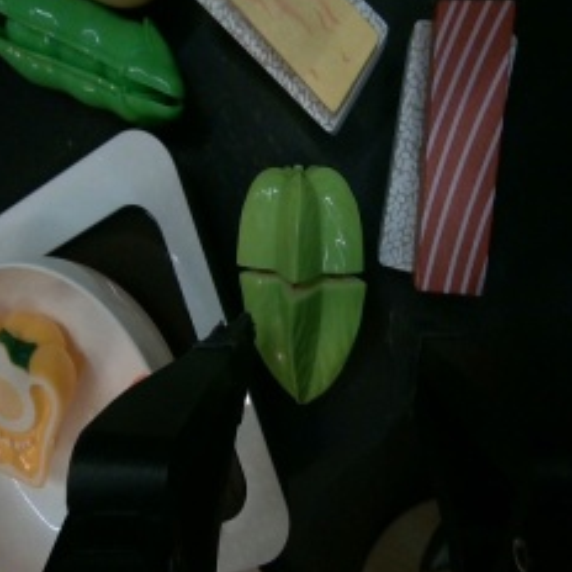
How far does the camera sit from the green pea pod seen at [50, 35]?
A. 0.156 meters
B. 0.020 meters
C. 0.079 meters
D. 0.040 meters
A. 0.156 meters
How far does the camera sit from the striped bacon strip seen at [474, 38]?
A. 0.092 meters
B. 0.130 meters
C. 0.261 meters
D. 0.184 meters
B. 0.130 meters
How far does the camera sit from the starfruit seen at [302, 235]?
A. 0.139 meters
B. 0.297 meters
A. 0.139 meters
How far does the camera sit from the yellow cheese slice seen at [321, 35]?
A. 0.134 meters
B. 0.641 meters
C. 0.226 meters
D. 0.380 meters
A. 0.134 meters
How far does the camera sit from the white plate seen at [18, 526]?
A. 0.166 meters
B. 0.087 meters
A. 0.166 meters
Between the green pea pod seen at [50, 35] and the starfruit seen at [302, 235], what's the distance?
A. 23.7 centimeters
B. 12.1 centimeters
B. 12.1 centimeters
